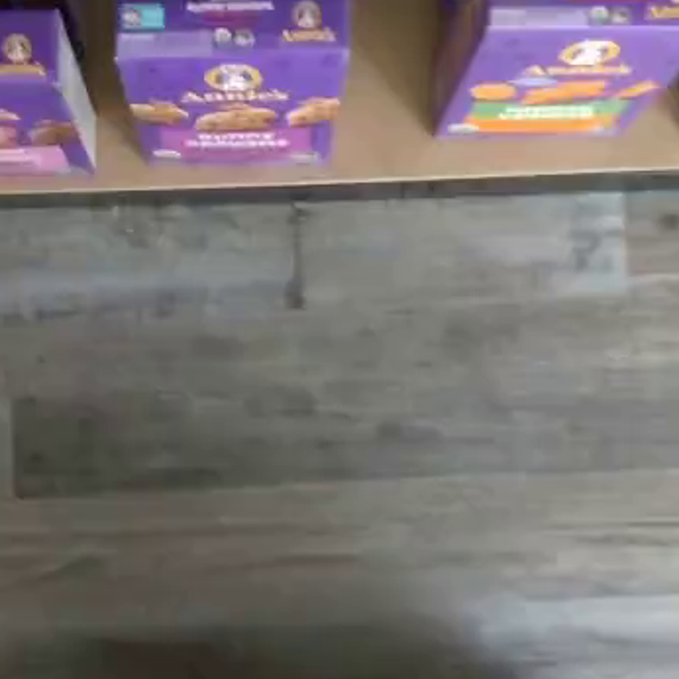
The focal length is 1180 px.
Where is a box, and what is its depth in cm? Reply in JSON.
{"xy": [232, 65], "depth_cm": 71.6}
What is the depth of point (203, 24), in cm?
70.1
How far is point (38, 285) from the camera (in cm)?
97.1
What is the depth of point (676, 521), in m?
0.941
